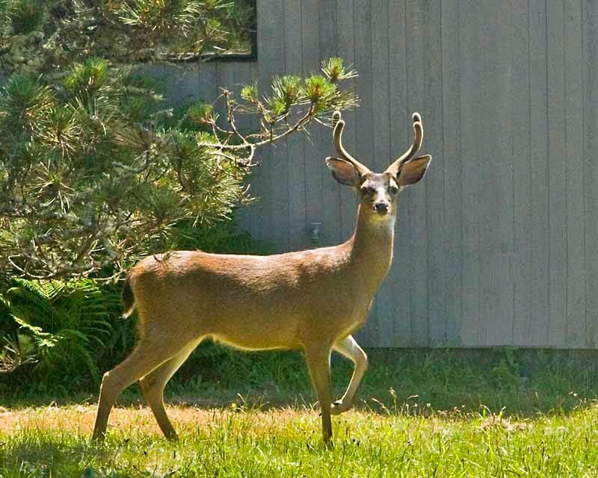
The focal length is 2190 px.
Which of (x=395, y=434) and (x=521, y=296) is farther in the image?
(x=521, y=296)

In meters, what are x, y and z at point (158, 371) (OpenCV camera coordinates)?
(-0.92, 0.87, 14.41)

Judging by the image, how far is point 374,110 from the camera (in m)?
20.4

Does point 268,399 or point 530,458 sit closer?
point 530,458

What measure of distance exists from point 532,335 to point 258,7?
4.00 m

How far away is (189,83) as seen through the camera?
68.4 feet

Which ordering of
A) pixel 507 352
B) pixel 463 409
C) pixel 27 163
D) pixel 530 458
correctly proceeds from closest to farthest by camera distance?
pixel 27 163
pixel 530 458
pixel 463 409
pixel 507 352

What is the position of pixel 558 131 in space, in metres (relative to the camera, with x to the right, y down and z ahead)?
(2.36, -0.98, 19.92)

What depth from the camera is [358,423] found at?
47.7 feet

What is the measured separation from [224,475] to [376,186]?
13.2 ft

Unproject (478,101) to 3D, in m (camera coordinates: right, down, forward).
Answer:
(1.65, -1.26, 20.12)

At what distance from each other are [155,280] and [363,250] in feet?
4.69

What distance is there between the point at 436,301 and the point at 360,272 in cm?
607

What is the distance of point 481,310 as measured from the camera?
20.2m

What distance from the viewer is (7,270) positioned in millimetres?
13195

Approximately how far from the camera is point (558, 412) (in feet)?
52.3

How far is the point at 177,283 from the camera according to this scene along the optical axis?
14055 mm

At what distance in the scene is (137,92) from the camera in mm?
12695

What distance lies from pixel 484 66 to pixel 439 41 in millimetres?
494

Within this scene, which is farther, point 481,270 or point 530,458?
point 481,270

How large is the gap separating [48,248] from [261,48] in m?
9.25

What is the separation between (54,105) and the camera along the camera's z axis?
30.2ft

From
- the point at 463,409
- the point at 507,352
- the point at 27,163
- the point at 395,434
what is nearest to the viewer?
the point at 27,163
